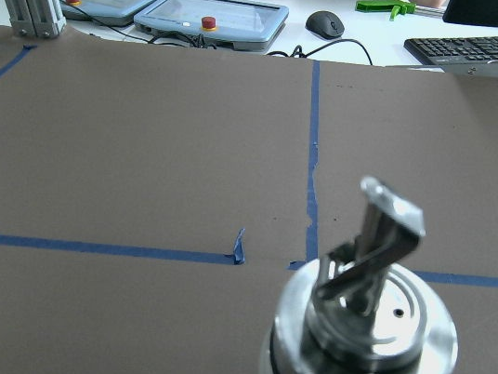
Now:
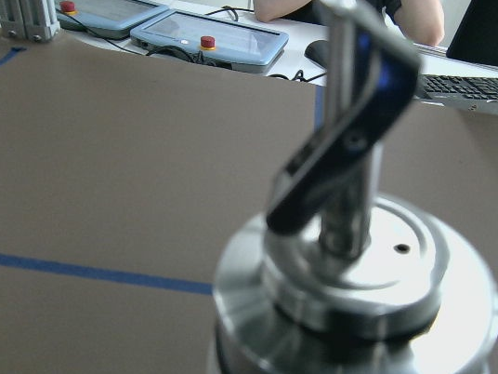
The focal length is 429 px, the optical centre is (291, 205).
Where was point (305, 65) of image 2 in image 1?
[305, 38]
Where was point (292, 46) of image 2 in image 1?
[292, 19]
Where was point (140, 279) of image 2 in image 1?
[154, 252]
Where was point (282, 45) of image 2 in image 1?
[283, 19]
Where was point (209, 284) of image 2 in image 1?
[215, 255]
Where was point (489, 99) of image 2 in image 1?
[491, 59]
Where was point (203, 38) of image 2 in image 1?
[204, 19]
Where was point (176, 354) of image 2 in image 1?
[189, 314]
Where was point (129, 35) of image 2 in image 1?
[133, 21]
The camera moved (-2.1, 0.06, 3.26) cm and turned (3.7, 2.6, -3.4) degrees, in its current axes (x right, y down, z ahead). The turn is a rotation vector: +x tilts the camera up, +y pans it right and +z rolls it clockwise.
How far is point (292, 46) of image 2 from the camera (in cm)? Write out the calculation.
Match in image 1: (292, 19)
Lens distortion: small
Corrected for the turn = (292, 19) rotated by (-3.7, -2.6, 3.4) degrees = (283, 51)
Disparity in x = 283 − 292 = -9 px, too small to triangulate
Depth ≈ 104.0 cm
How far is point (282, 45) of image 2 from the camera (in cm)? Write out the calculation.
Match in image 1: (283, 19)
Lens distortion: small
Corrected for the turn = (283, 19) rotated by (-3.7, -2.6, 3.4) degrees = (274, 50)
Disparity in x = 274 − 282 = -8 px, too small to triangulate
Depth ≈ 95.8 cm
